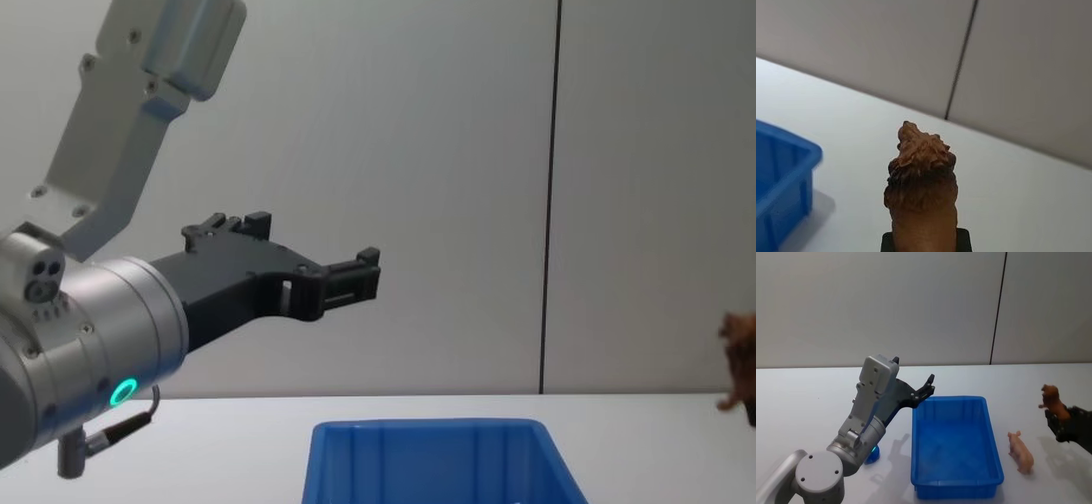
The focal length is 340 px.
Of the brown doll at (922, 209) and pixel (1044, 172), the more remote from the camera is pixel (1044, 172).
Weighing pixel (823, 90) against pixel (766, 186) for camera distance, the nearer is pixel (766, 186).
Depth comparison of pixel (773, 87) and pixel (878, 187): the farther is pixel (773, 87).
